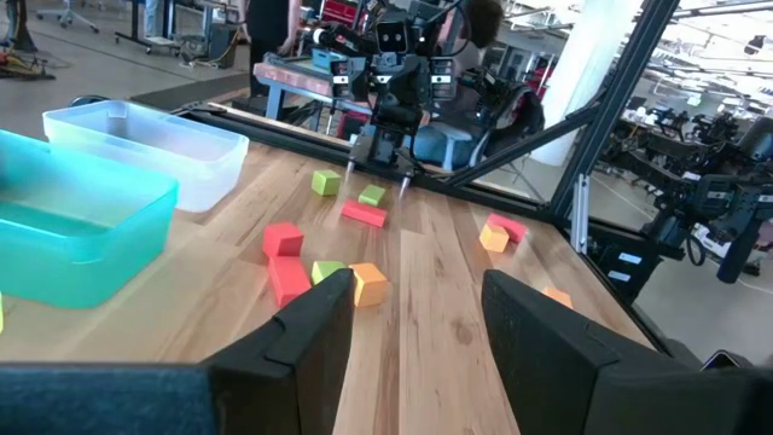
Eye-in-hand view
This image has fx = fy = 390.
Measured at the fingertips, my distance to the orange block at x=371, y=290 is 27 cm.
